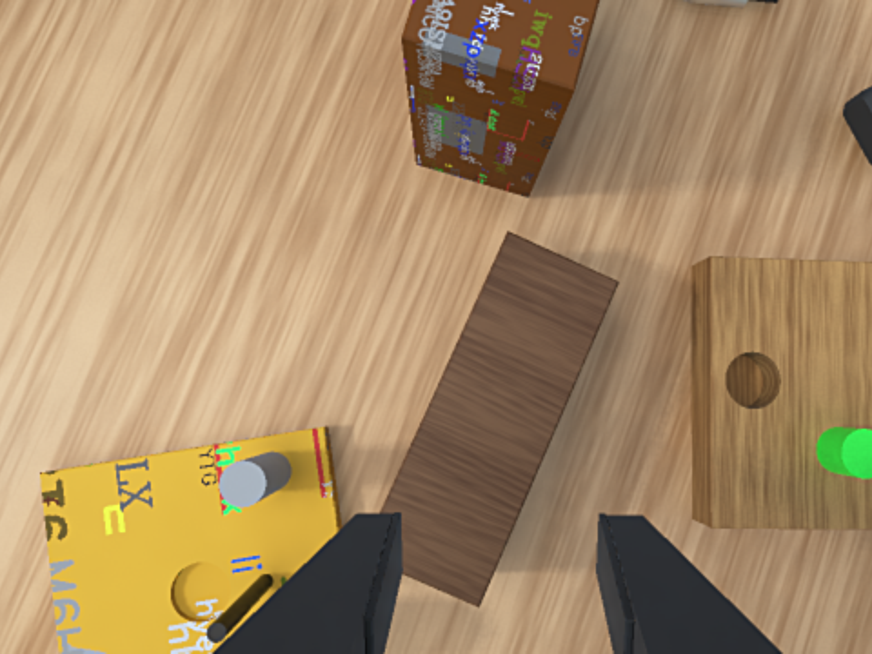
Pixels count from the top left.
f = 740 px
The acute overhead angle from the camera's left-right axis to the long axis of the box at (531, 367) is 66°.
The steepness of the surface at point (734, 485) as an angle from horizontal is 0°.
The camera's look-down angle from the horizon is 85°.
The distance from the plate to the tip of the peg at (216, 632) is 6 cm.
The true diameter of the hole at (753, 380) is 2 cm.
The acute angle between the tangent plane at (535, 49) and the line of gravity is 90°.
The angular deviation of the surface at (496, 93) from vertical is 0°.
